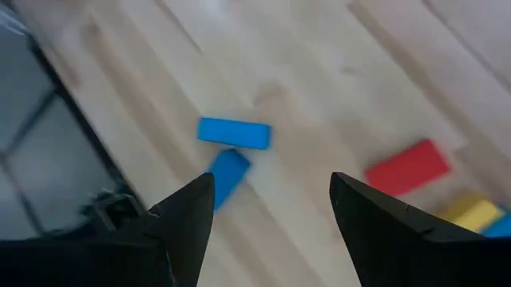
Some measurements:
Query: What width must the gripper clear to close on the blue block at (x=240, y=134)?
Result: Approx. 2.3 cm
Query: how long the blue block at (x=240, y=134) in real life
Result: Approx. 7.8 cm
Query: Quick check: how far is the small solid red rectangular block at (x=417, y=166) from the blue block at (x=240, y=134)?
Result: Approx. 15.8 cm
